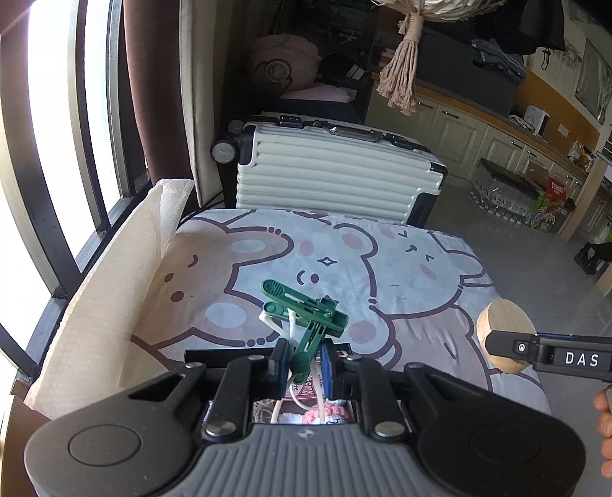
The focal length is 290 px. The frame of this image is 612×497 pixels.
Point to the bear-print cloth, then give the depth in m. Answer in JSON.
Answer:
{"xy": [382, 267], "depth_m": 0.543}

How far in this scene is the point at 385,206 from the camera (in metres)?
0.629

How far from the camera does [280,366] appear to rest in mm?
111

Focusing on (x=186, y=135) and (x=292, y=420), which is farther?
(x=186, y=135)

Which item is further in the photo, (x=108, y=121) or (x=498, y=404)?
(x=108, y=121)

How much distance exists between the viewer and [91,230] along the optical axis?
40.5 centimetres

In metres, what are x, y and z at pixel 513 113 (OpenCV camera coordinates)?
(1.348, -1.127, 1.245)

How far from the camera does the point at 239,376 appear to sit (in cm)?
8.8

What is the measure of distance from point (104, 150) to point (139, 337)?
35.1 cm

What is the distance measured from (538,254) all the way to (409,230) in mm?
1126

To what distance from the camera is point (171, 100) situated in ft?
1.192

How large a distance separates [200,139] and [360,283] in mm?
393

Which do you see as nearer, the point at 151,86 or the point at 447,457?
the point at 447,457

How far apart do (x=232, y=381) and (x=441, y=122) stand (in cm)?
149.8

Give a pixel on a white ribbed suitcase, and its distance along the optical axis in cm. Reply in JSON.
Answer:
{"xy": [332, 172], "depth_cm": 56.1}

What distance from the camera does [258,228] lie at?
56.3cm

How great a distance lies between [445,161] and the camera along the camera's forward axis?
1.285 metres

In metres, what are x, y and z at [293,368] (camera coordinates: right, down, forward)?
(-0.006, 0.038, 0.132)

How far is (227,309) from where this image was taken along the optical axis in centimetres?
42.4
